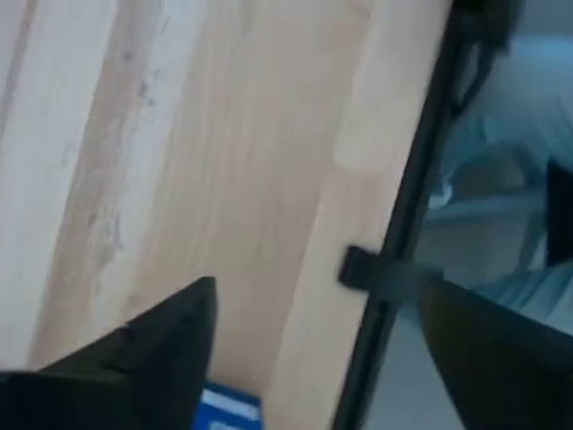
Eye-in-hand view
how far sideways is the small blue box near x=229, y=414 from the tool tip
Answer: Left 3.6 cm.
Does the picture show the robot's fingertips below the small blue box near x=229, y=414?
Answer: No.
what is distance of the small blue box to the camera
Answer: About 20.3 cm.
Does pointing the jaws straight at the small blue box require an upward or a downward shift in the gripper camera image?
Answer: Down.
